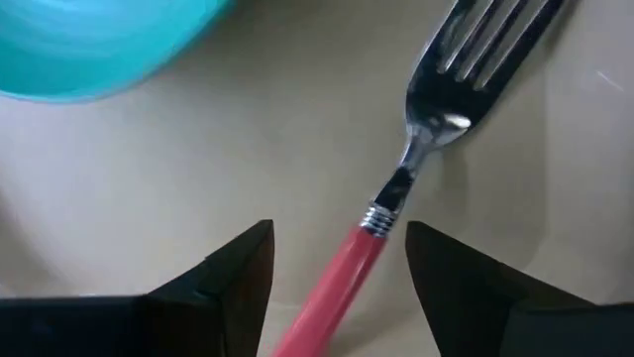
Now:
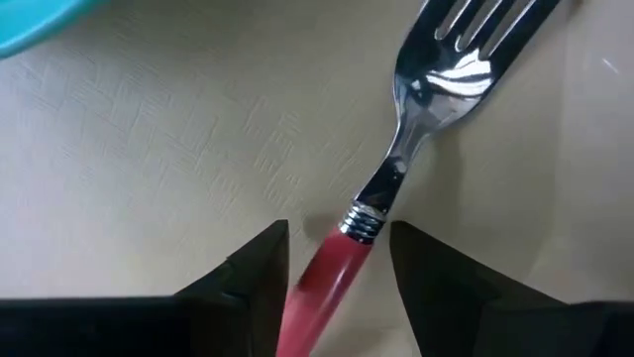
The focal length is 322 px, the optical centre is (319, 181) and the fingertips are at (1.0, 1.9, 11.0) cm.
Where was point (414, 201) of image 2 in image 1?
[426, 204]
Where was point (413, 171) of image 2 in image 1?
[423, 179]
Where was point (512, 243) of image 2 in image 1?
[514, 237]
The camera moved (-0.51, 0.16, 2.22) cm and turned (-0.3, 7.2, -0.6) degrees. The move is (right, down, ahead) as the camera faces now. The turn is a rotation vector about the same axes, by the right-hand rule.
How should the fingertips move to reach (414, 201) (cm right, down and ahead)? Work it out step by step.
Match in image 1: (426, 204)
Lens distortion: small
With the camera's turn undone = (426, 204) rotated by (0.3, -7.2, 0.6) degrees = (382, 202)
Parallax in x = 382 − 414 = -32 px
Pixels from centre = 382 − 319 = 63 px
Depth = (focal length × move right − pixels from centre × move ahead) / parallax = (322 × (-0.51) − 63 × 2.22) / (-32) = (-164.22 − 139.86) / (-32) = -304.08 / (-32) = 9.5 cm
Right of the camera = (x − centre x) × depth / focal length = (414 − 319) × 9.5 / 322 = 2.8 cm
Down from the camera = (y − centre y) × depth / focal length = (201 − 181) × 9.5 / 322 = 0.6 cm
From the fingertips = (right, down, depth) − fingertips = (2.8, 0.6, 9.5) − (1.0, 1.9, 11.0) = (1.8, -1.3, -1.5) cm
Between the fingers? maybe
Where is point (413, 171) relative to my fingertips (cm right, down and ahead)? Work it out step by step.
Match in image 1: (423, 179)
Lens distortion: small
With the camera's turn undone = (423, 179) rotated by (0.3, -7.2, 0.6) degrees = (380, 178)
Parallax in x = 380 − 413 = -33 px
Pixels from centre = 380 − 319 = 61 px
Depth = (focal length × move right − pixels from centre × move ahead) / parallax = (322 × (-0.51) − 61 × 2.22) / (-33) = (-164.22 − 135.42) / (-33) = -299.64 / (-33) = 9.1 cm
Right of the camera = (x − centre x) × depth / focal length = (413 − 319) × 9.1 / 322 = 2.7 cm
Down from the camera = (y − centre y) × depth / focal length = (171 − 181) × 9.1 / 322 = -0.3 cm
From the fingertips = (right, down, depth) − fingertips = (2.7, -0.3, 9.1) − (1.0, 1.9, 11.0) = (1.7, -2.2, -1.9) cm
Between the fingers? no
